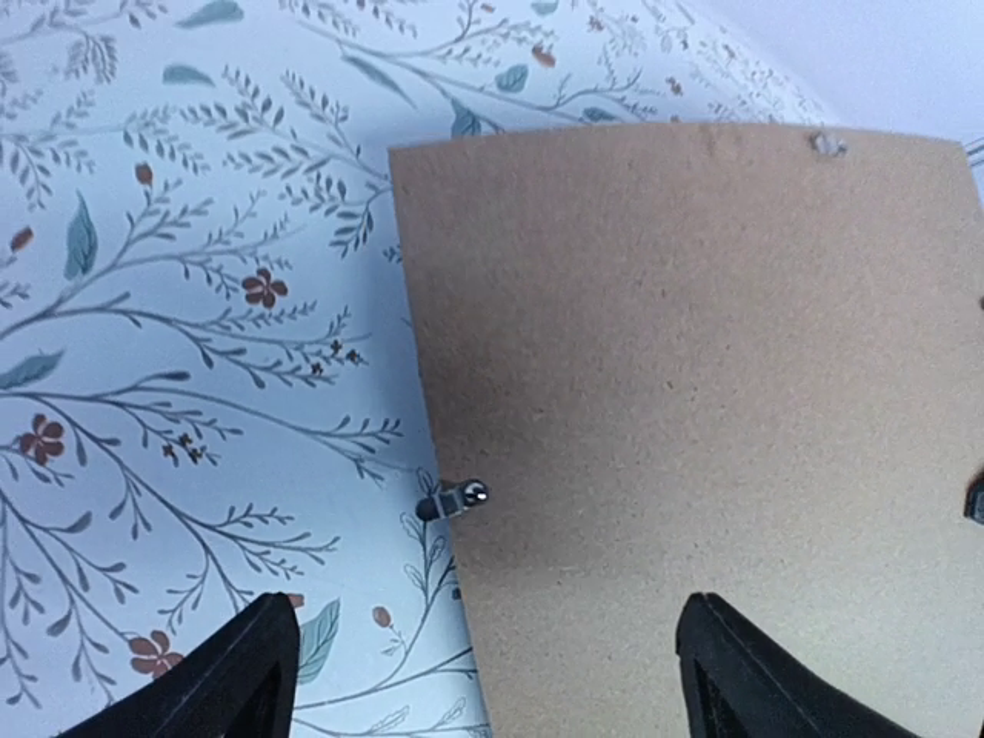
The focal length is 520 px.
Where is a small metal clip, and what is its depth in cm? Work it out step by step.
Location: (455, 498)
Edge pixels: (417, 504), (488, 490)
Size in pixels = √((488 - 417)² + (504 - 490)²) = 72 px
Physical size ≈ 2.5 cm
Depth = focal length · physical size / size in pixels = 520 · 2.5 / 72 = 18.1 cm
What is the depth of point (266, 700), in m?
0.078
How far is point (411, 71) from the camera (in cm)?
21.1
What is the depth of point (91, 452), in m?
0.127
